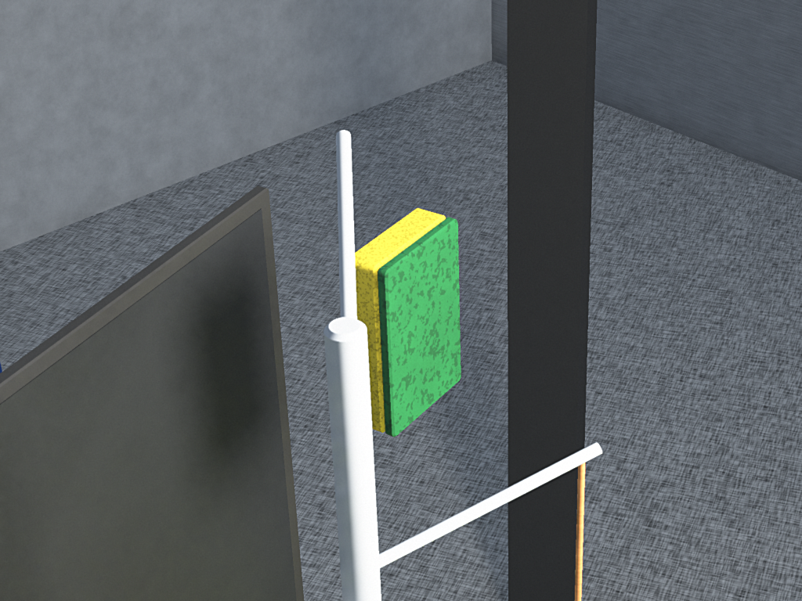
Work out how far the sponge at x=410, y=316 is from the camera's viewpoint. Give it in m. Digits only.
0.80

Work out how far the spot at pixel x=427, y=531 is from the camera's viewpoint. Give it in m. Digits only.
0.68

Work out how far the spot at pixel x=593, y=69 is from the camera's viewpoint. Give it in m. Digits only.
2.06

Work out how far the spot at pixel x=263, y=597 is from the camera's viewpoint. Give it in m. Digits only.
1.02

